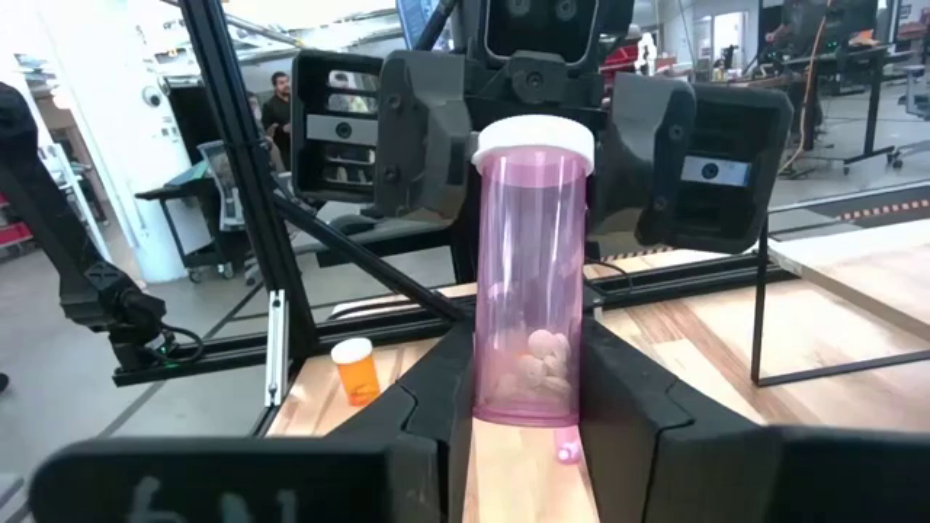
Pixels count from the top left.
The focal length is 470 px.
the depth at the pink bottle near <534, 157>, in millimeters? 109mm
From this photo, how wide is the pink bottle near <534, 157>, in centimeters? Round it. 2cm
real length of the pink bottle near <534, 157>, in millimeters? 69mm
